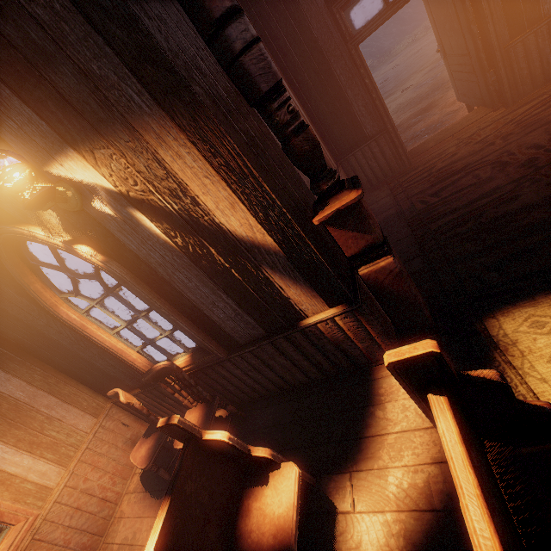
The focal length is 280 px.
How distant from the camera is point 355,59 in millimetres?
4375

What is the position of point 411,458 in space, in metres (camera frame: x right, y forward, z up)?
(1.00, 2.03, -1.35)

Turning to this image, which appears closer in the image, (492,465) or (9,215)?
(492,465)

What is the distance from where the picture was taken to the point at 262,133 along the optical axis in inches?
88.0

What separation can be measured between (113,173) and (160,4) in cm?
105

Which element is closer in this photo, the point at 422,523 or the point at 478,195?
the point at 422,523

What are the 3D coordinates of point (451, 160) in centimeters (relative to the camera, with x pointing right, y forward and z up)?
(284, 445, 186)

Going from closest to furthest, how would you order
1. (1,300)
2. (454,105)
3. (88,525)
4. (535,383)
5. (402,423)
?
(535,383) → (402,423) → (1,300) → (88,525) → (454,105)

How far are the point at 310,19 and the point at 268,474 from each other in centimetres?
587

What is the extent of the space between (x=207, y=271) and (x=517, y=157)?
4122mm

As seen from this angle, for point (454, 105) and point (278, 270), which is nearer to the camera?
point (278, 270)

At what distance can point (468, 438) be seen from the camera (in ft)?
3.80

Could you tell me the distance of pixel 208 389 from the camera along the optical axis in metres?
3.48

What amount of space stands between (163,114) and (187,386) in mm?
2685

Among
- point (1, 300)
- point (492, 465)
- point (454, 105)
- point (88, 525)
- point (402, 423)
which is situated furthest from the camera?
point (454, 105)

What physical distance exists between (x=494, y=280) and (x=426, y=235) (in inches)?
45.9

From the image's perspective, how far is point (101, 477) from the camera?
3646 millimetres

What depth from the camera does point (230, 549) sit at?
187 centimetres

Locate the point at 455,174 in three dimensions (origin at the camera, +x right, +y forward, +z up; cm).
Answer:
(268, 411, 151)

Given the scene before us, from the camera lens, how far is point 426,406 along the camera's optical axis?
4.43 feet

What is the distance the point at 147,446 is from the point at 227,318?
6.74ft

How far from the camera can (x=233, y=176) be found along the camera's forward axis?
180 centimetres

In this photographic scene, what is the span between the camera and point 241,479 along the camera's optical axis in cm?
218
